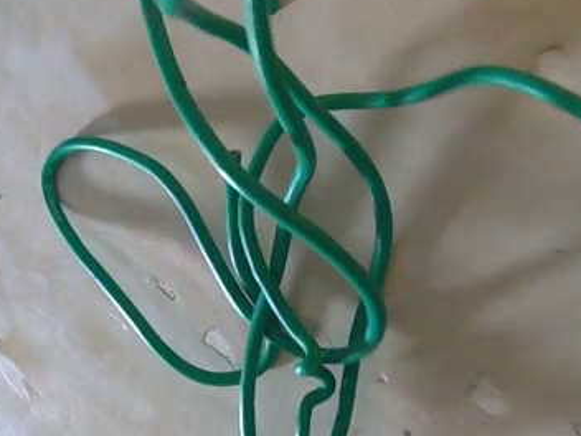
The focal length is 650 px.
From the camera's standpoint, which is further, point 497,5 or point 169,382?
point 169,382

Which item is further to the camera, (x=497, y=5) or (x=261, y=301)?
(x=261, y=301)

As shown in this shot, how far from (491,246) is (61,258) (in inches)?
3.77

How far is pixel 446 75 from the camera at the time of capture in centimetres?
11.1

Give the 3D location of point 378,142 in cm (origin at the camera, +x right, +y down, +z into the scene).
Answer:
(1.5, -1.3, 11.7)

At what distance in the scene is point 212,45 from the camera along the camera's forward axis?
127 millimetres

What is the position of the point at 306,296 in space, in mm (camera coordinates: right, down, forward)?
(3, 15, 127)

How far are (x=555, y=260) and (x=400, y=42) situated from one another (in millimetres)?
44

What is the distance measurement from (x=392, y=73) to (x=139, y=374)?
0.280 feet

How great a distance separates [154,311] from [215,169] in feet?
0.12

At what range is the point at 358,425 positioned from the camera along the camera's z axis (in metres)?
0.13

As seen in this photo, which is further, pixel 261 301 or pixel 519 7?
pixel 261 301

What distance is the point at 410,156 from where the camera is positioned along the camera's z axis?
11.5cm

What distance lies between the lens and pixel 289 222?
11.8 cm

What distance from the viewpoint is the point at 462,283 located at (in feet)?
0.38

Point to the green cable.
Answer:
[306,352]

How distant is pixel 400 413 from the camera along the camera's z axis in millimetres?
122

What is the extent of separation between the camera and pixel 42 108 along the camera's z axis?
146 millimetres
